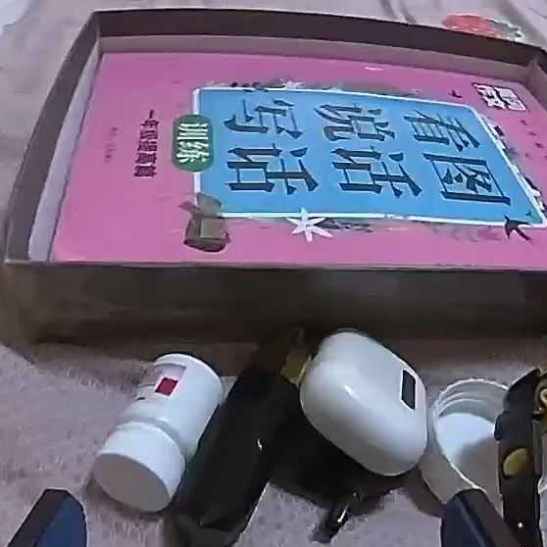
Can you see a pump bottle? No
